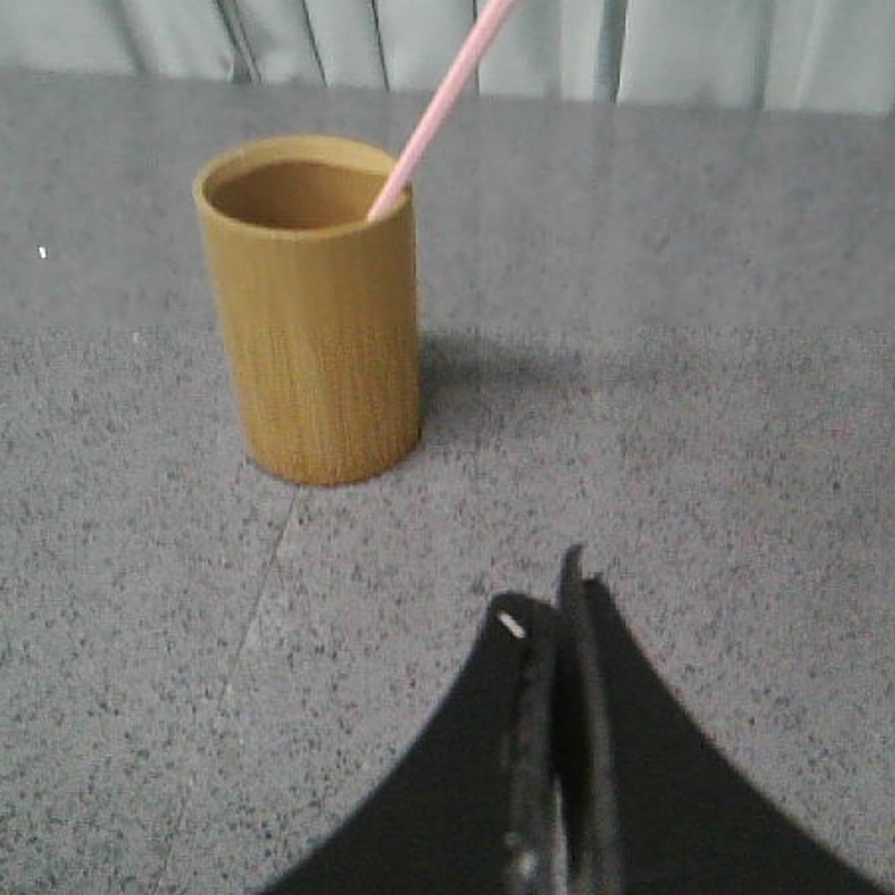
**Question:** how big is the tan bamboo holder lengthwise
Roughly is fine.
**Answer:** The maximum extent of the tan bamboo holder is roughly 0.15 m.

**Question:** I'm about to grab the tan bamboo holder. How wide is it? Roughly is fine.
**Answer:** A gripper closing on the tan bamboo holder needs an opening of about 0.08 m.

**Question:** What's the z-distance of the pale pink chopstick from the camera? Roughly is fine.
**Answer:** The pale pink chopstick sits 0.34 m from the camera.

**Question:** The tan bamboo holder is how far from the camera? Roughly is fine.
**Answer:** Relative to the camera, the tan bamboo holder sits at a depth of 0.37 m.

